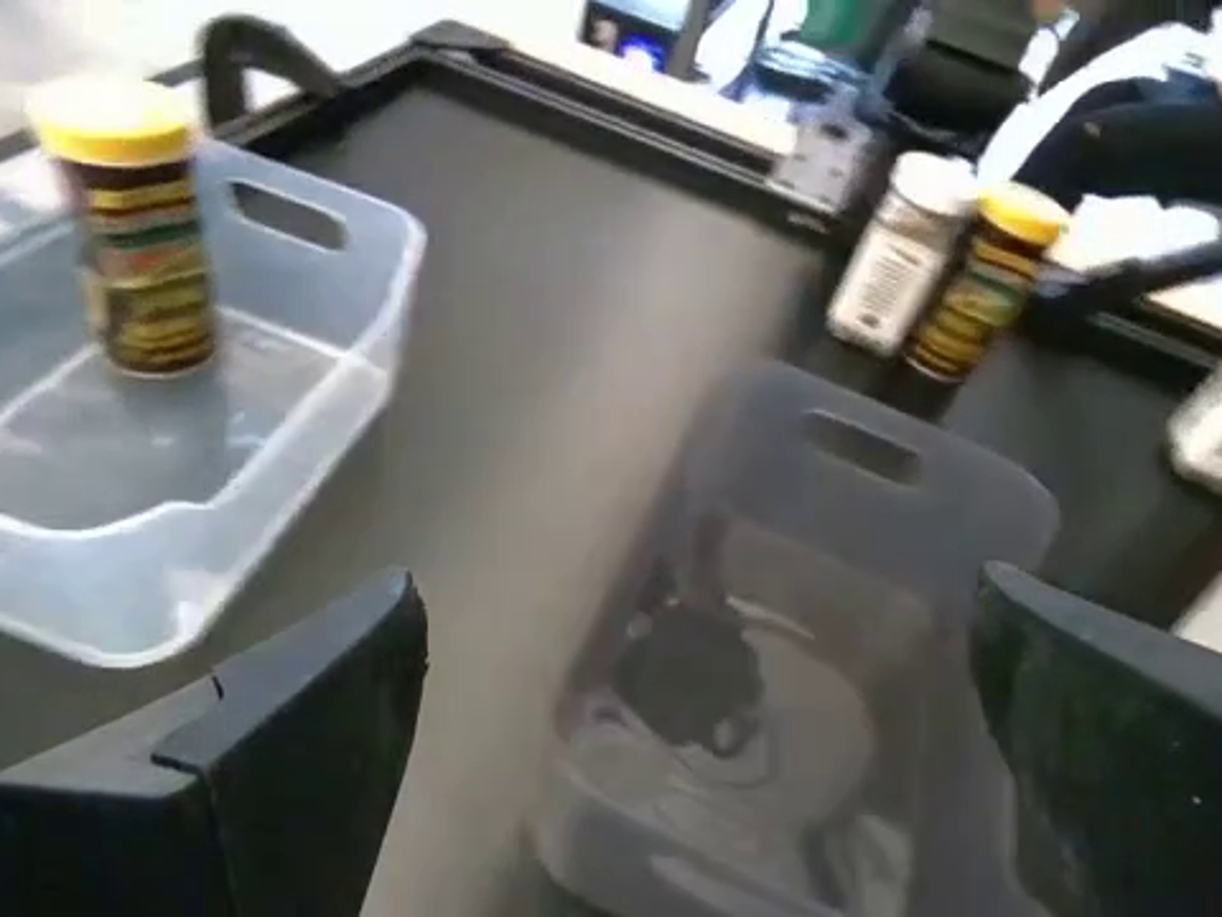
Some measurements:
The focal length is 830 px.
**In a mirrored copy of this image, which would be further right, the yellow-capped jar located at x=110, y=123 or the white-capped jar located at x=902, y=253?**
the yellow-capped jar

**Sweeping across the picture rightward, which of the white-capped jar located at x=902, y=253 or the yellow-capped jar located at x=110, y=123 gets touched first?**
the yellow-capped jar

**With +z pointing forward from the camera, does the yellow-capped jar located at x=110, y=123 have the lesser z coordinate compared with the white-capped jar located at x=902, y=253?**
yes

**For a time-of-flight sensor at the lens, would the white-capped jar located at x=902, y=253 or the yellow-capped jar located at x=110, y=123 return its echo later? Answer the yellow-capped jar located at x=110, y=123 or the white-capped jar located at x=902, y=253.**
the white-capped jar

